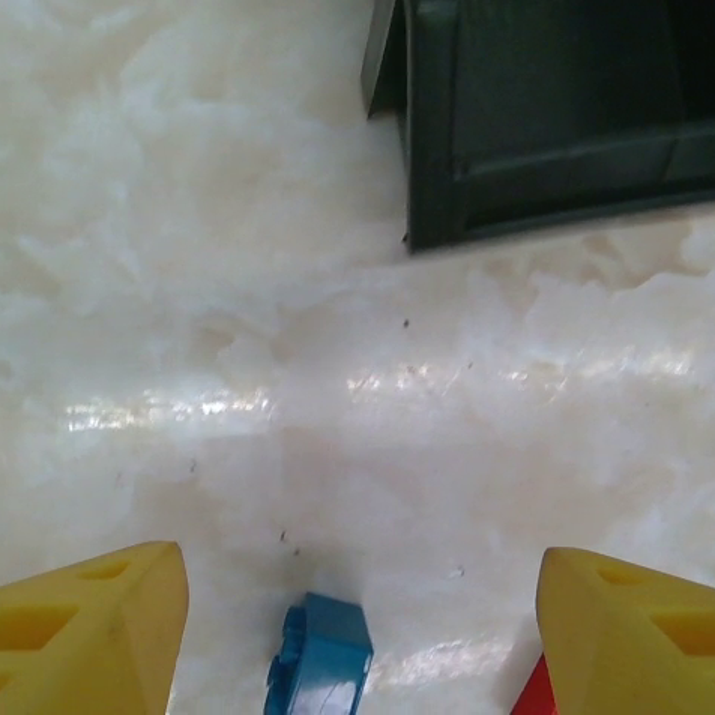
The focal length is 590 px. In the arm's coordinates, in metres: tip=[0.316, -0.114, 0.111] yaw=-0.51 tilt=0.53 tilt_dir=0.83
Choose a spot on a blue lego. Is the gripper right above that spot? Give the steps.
Blue lego: pixel (319, 669)
Where the gripper would land: (322, 482)
Offset right in the image ≈ -0.003 m
Offset up in the image ≈ -0.046 m
Image right, in the arm's axes = (cos(yaw), sin(yaw)) = (cos(-0.51), sin(-0.51)) = (0.873, -0.488)
Image up, in the arm's axes = (-sin(yaw), cos(yaw)) = (0.488, 0.873)
Move = offset right · image right + offset up · image up = -0.003 · (0.873, -0.488) + (-0.046) · (0.488, 0.873) = (-0.025, -0.039) m
Goal = tip + move = (0.316, -0.114) + (-0.025, -0.039) = (0.291, -0.153) m
Length of the move = √((-0.025)² + (-0.039)²) = 0.046 m
Lined up (within 0.02 m)? 0.046 ≥ 0.02, so no
